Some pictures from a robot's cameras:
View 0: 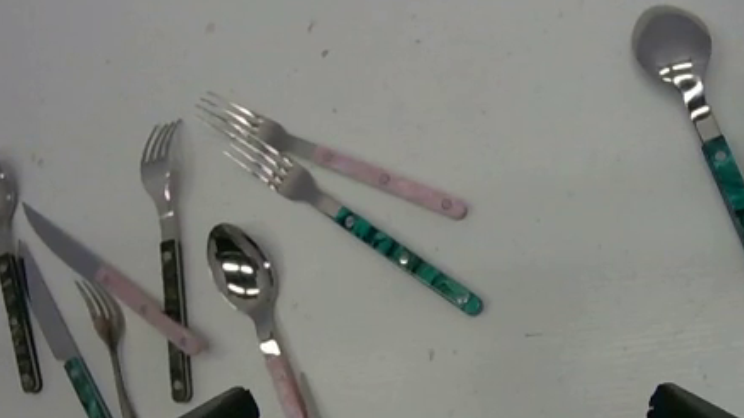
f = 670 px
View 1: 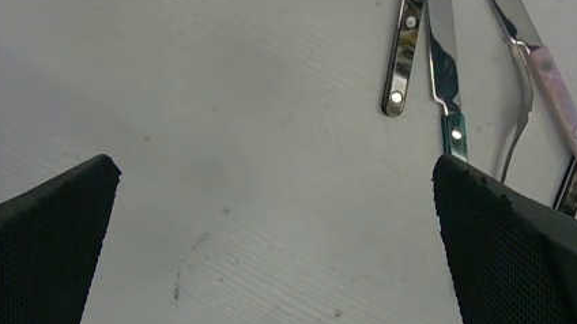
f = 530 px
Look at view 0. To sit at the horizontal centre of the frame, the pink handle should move right.
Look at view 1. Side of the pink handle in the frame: right.
